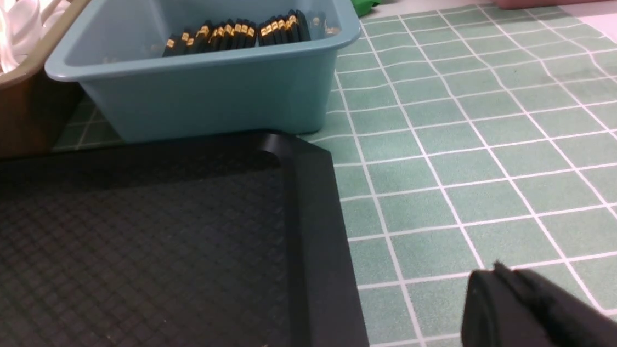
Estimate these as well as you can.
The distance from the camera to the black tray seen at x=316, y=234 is 283 mm.
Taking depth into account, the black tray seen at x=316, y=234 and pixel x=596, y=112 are 251 mm apart.
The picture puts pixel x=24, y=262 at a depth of 326 mm.
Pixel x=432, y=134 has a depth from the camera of 384 mm.
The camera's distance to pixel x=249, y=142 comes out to 395 mm.
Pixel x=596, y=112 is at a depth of 379 mm.
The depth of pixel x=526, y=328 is 88 mm.
